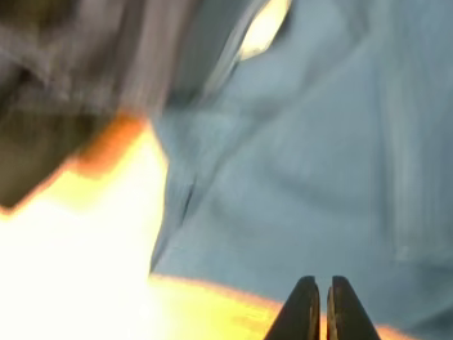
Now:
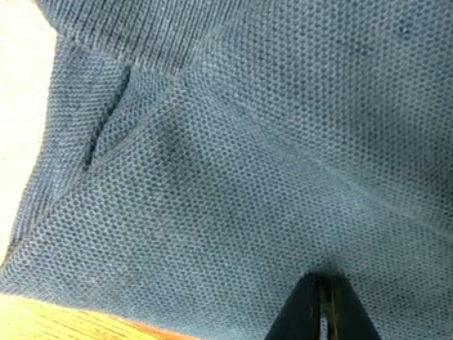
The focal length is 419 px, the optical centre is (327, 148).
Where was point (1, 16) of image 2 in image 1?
[141, 183]
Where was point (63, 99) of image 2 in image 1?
[170, 206]
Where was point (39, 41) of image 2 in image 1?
[155, 189]
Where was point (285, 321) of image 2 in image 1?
on the gripper
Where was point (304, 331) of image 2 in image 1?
on the gripper
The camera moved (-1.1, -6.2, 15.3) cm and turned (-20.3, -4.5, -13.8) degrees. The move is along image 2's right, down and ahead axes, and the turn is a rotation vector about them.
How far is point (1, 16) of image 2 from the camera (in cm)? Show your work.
Same point in image 1: (141, 183)
Lens distortion: too large to triangulate
Depth ≈ 9.1 cm
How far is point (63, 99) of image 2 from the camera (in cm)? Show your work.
Same point in image 1: (170, 206)
Lens distortion: small
With the camera's turn undone = (170, 206) rotated by (20.3, 4.5, 13.8) degrees = (211, 22)
Shift in x = 211 − 63 = 148 px
Pixels from centre = 211 − 327 = -116 px
Depth = (focal length × move right − pixels from centre × move ahead) / shift = (419 × (-1.1) − (-116) × 15.3) / 148 = (-460.9 − (-1774.8)) / 148 = 1313.9 / 148 = 8.9 cm
